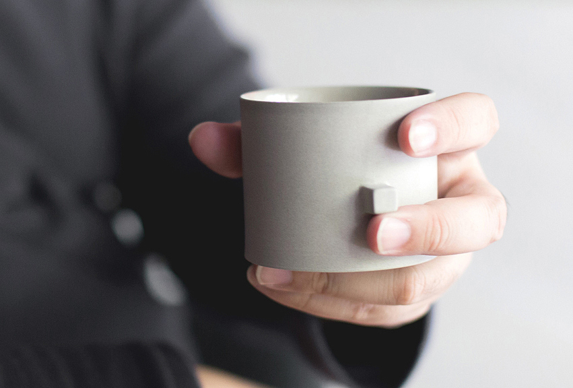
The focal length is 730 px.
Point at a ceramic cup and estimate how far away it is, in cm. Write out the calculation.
Pixel: (328, 174)
Opposite edges: (266, 265), (386, 87)
Span in pixels = sqrt((386 - 266)**2 + (265 - 87)**2) = 215 px
Physical span ~ 8.1 cm
Depth = focal length * physical span / span in pixels = 730 * 8.1 / 215 = 27.5 cm
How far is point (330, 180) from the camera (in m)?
0.273
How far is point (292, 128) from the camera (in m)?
0.273
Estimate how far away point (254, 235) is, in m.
0.294
